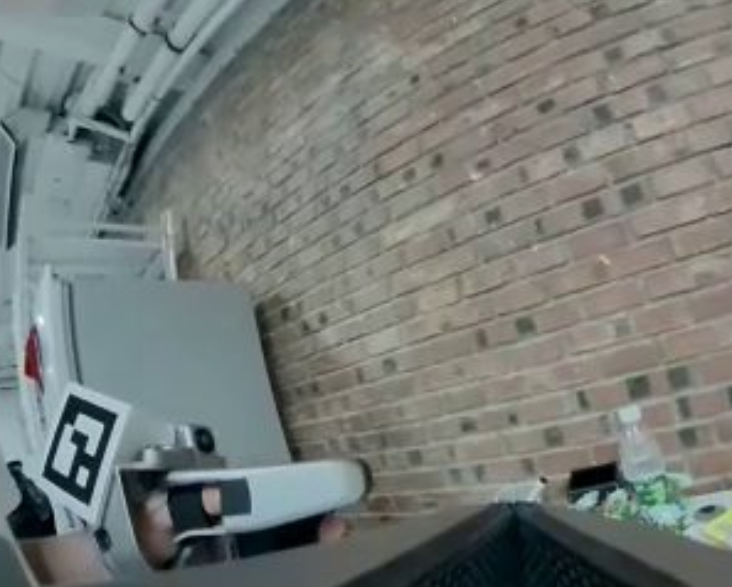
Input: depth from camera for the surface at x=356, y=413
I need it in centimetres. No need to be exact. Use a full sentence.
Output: From the lens, the surface at x=356, y=413 is about 94 cm away.
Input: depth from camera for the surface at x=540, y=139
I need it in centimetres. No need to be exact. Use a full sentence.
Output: From the lens, the surface at x=540, y=139 is about 61 cm away.
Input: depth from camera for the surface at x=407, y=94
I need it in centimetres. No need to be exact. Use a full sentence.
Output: From the lens, the surface at x=407, y=94 is about 83 cm away.
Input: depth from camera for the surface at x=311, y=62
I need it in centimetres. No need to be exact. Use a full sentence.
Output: From the lens, the surface at x=311, y=62 is about 106 cm away.
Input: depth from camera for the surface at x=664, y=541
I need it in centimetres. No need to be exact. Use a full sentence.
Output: From the lens, the surface at x=664, y=541 is about 6 cm away.
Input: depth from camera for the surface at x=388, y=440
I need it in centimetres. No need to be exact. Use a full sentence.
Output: From the lens, the surface at x=388, y=440 is about 87 cm away.
